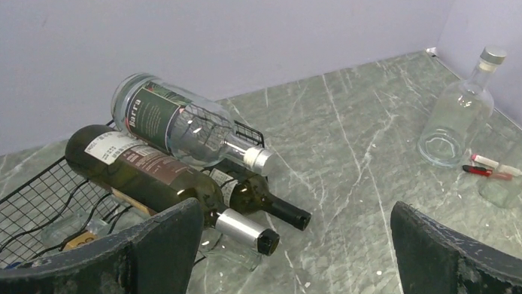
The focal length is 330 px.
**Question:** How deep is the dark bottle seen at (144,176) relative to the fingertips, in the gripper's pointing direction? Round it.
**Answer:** Approx. 14 cm

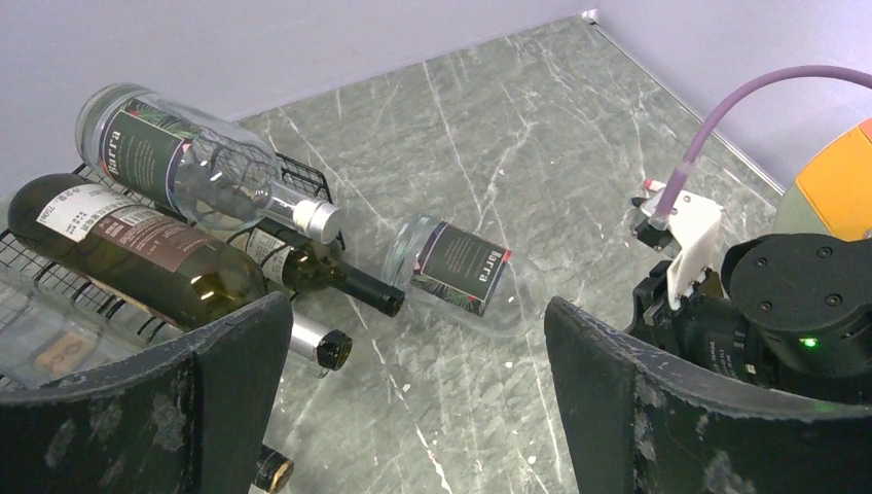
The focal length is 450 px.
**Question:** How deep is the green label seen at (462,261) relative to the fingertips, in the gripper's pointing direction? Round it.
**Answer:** Approx. 19 cm

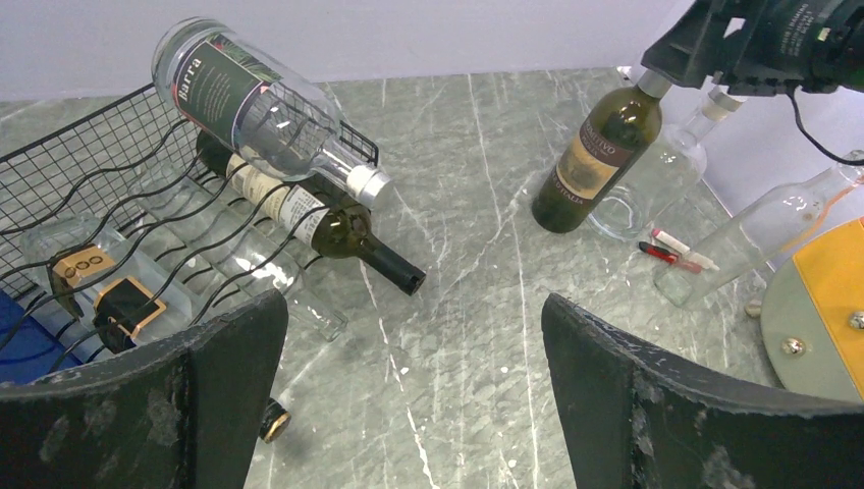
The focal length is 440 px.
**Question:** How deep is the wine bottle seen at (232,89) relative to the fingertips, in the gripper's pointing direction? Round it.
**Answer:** Approx. 25 cm

